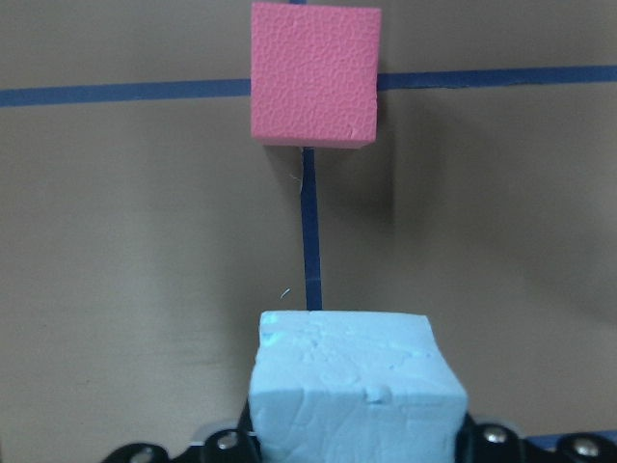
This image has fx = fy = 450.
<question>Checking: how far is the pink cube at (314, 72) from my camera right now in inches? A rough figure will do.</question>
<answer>approx. 8 inches</answer>
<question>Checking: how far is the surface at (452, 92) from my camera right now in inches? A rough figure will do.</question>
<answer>approx. 11 inches</answer>
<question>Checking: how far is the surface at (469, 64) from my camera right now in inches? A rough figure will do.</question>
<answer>approx. 10 inches</answer>
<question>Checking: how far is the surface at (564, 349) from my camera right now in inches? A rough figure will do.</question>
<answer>approx. 12 inches</answer>
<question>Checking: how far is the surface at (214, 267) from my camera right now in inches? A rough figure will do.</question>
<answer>approx. 11 inches</answer>
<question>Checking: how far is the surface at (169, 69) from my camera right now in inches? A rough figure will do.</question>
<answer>approx. 10 inches</answer>
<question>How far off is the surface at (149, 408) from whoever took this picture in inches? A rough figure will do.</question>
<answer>approx. 11 inches</answer>
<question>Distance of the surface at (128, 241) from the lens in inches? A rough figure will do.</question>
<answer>approx. 11 inches</answer>
